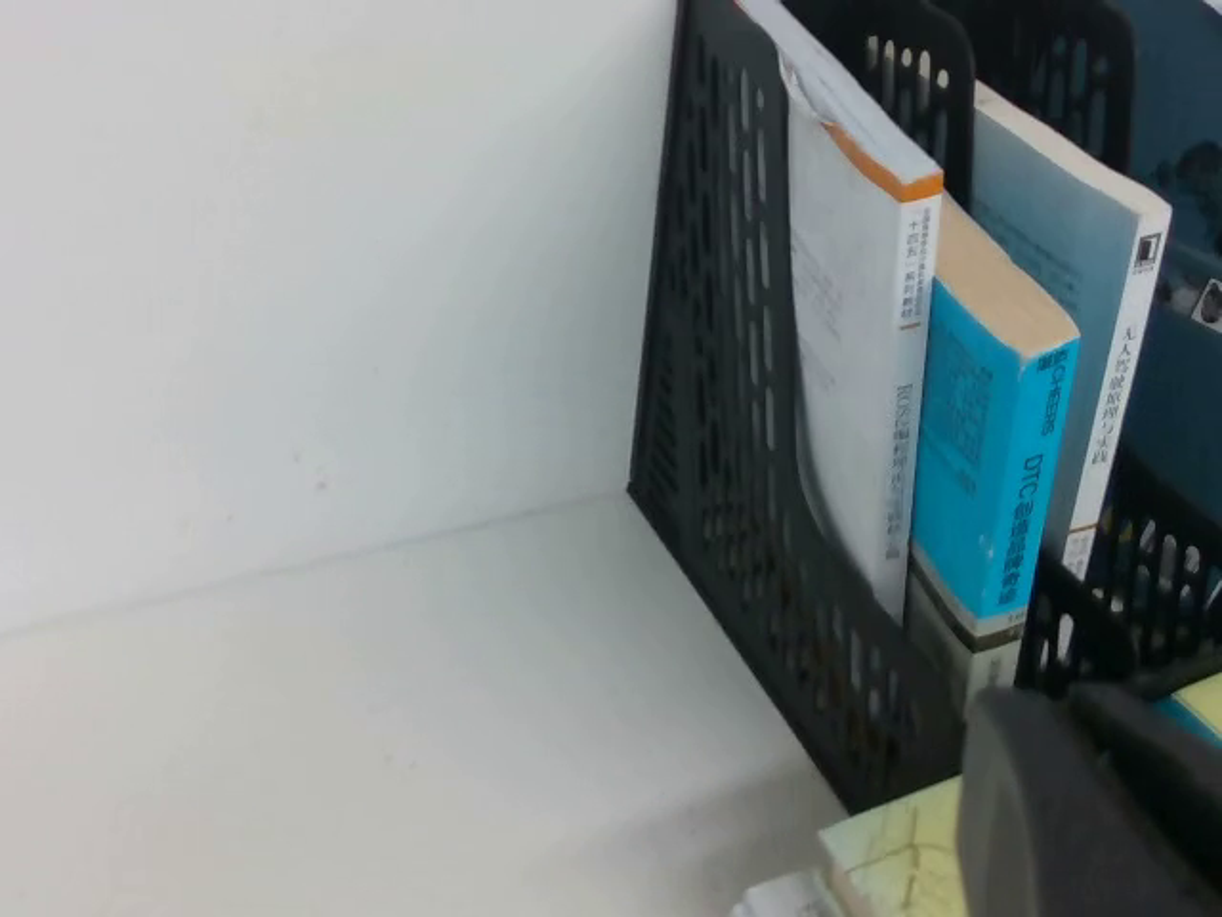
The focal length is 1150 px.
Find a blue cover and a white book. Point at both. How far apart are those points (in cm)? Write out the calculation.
Blue cover: pixel (995, 409), depth ≈ 36.7 cm
White book: pixel (1075, 224), depth ≈ 40.5 cm
Difference in the image plane ≈ 7.8 cm
Depth difference = 40.5 − 36.7 = 3.8 cm
Straight-line distance = √(difference in the image plane² + depth difference²) = √(7.8² + 3.8²) = 8.7 cm
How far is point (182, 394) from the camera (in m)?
0.494
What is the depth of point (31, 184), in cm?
42.3
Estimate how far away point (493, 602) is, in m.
0.566
